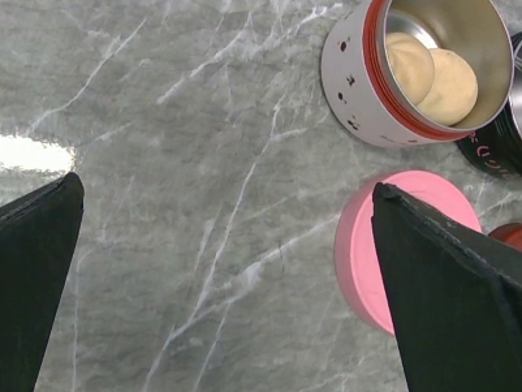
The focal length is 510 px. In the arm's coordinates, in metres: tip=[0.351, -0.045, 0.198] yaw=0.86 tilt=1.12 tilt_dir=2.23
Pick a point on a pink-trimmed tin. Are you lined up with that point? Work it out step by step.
Pink-trimmed tin: at (436, 7)
Where the gripper would land if lowered vertically: (124, 213)
Offset right in the picture ≈ 0.205 m
Offset up in the picture ≈ 0.151 m
Picture right, in the arm's axes = (cos(yaw), sin(yaw)) = (cos(0.86), sin(0.86)) = (0.652, 0.758)
Picture up, in the arm's axes = (-sin(yaw), cos(yaw)) = (-0.758, 0.652)
Move = offset right × picture right + offset up × picture up = 0.205 × (0.652, 0.758) + 0.151 × (-0.758, 0.652) = (0.019, 0.254) m
Target = tip + move = (0.351, -0.045) + (0.019, 0.254) = (0.370, 0.209) m
Distance to move = √(0.019² + 0.254²) = 0.255 m
Lined up (within 0.02 m)? 0.255 ≥ 0.02, so no
